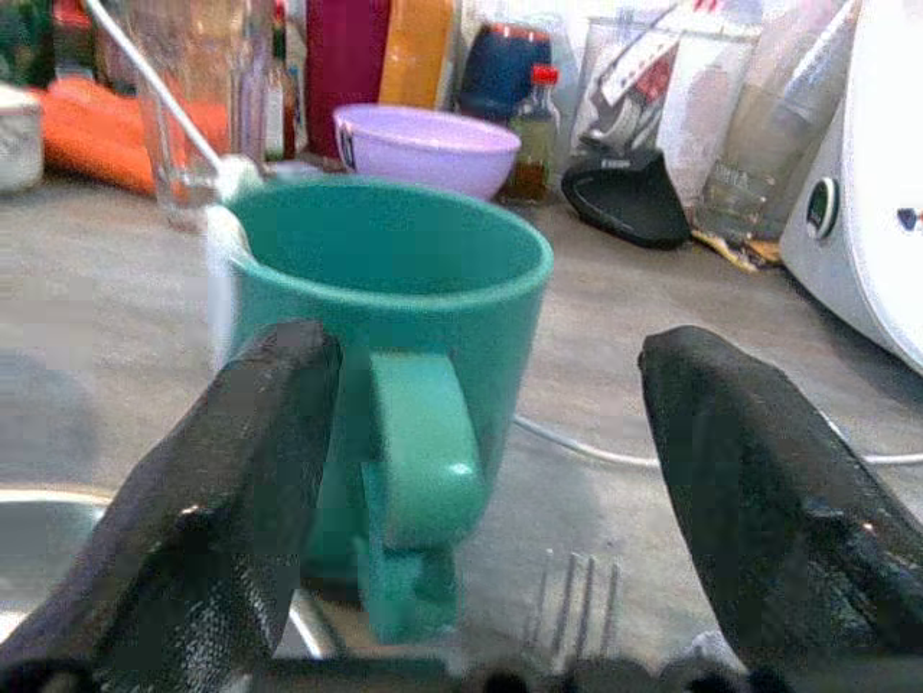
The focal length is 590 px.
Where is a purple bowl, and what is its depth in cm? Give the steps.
Pixel: (463, 155)
Edges: (336, 129), (511, 165)
Apparent size = √((511 − 336)² + (165 − 129)²) = 179 px
True size ≈ 12.9 cm
Distance from the camera = focal length × true size ÷ apparent size = 590 × 12.9 ÷ 179 = 42.5 cm
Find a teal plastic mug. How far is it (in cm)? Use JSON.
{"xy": [351, 260], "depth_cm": 17.7}
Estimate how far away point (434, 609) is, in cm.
10.8
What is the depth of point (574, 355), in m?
0.292
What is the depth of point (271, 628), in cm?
7.2
